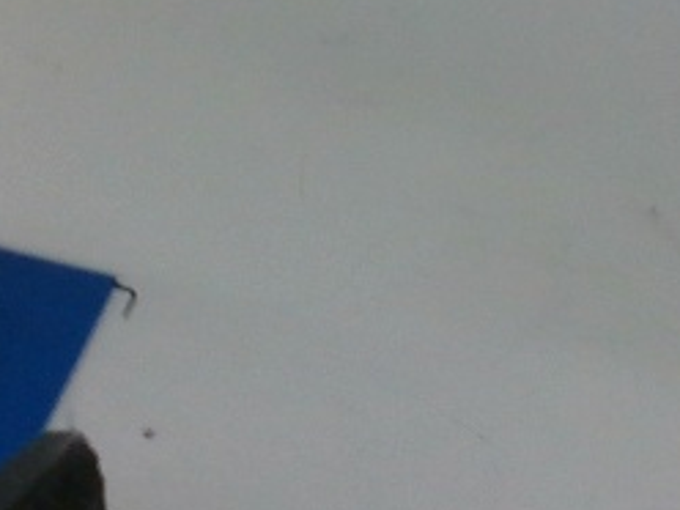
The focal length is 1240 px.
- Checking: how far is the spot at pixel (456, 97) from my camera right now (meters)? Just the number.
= 0.464
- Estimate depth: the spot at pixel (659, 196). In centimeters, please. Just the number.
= 43.5
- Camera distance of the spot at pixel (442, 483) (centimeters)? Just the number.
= 37.6
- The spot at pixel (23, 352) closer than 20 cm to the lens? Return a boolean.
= False
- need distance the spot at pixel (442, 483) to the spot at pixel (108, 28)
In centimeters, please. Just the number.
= 23.2
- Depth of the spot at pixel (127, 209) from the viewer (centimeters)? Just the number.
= 43.8
